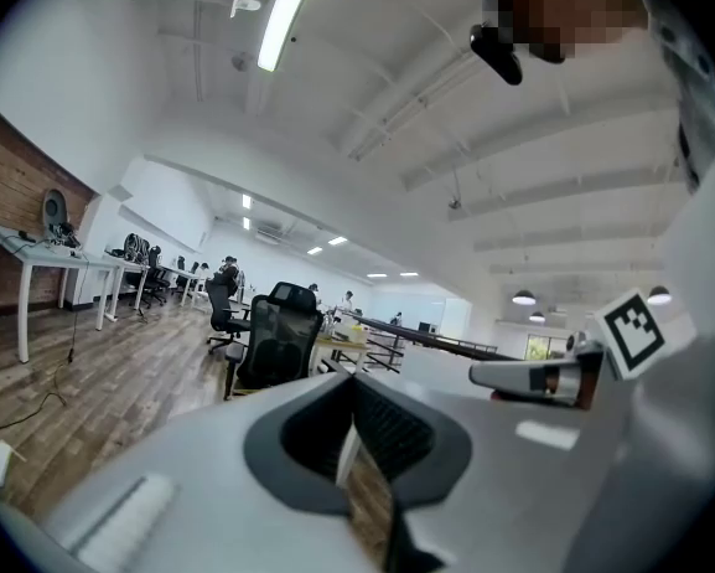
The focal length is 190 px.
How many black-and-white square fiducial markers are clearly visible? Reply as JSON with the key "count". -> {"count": 1}
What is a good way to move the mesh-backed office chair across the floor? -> Push it gently by its backrest, keeping clear of cables.
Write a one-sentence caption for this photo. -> A wide-angle view past a gripper's jaws shows a bright, white-walled workspace with desks, office furniture and a few people in the background.
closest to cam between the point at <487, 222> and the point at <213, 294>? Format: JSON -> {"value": "point at <213, 294>"}
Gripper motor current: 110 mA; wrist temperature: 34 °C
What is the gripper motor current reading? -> 110 mA
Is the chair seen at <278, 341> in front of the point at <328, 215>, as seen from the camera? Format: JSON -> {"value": true}
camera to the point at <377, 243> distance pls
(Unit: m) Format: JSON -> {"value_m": 3.09}
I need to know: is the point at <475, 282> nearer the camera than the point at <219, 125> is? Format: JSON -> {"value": false}
